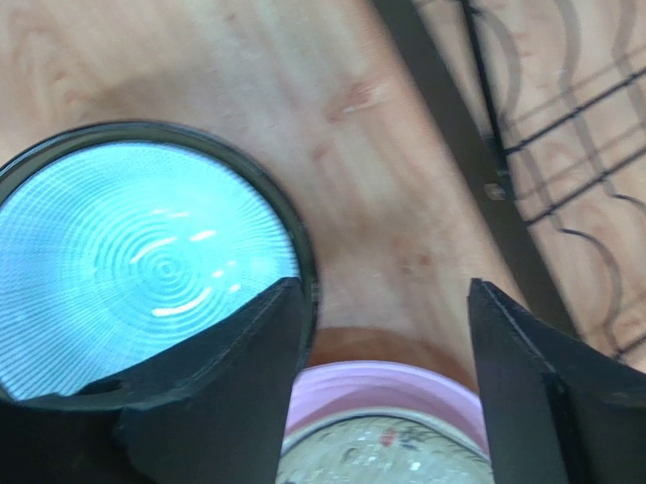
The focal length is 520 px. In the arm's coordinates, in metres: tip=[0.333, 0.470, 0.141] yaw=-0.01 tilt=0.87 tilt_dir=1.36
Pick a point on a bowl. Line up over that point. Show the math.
Bowl: pixel (123, 257)
Where the gripper would land: (334, 254)
Gap right in the image ≈ -0.090 m
Gap up in the image ≈ 0.005 m
Image right, in the arm's axes = (cos(yaw), sin(yaw)) = (cos(-0.01), sin(-0.01)) = (1.000, -0.010)
Image up, in the arm's axes = (-sin(yaw), cos(yaw)) = (0.010, 1.000)
Move = gap right · image right + gap up · image up = -0.090 · (1.000, -0.010) + 0.005 · (0.010, 1.000) = (-0.090, 0.006) m
Goal = tip + move = (0.333, 0.470) + (-0.090, 0.006) = (0.243, 0.476) m
Distance to move = √((-0.090)² + 0.006²) = 0.090 m
Lined up before the move (within 0.02 m)? 0.090 ≥ 0.02, so no
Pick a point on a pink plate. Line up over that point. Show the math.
Pink plate: pixel (387, 383)
Where the gripper would land: (334, 254)
Gap right in the image ≈ 0.023 m
Gap up in the image ≈ -0.063 m
Image right, in the arm's axes = (cos(yaw), sin(yaw)) = (cos(-0.01), sin(-0.01)) = (1.000, -0.010)
Image up, in the arm's axes = (-sin(yaw), cos(yaw)) = (0.010, 1.000)
Move = gap right · image right + gap up · image up = 0.023 · (1.000, -0.010) + (-0.063) · (0.010, 1.000) = (0.022, -0.063) m
Goal = tip + move = (0.333, 0.470) + (0.022, -0.063) = (0.355, 0.407) m
Distance to move = √(0.022² + (-0.063)²) = 0.067 m
Lined up before the move (within 0.02 m)? 0.067 ≥ 0.02, so no
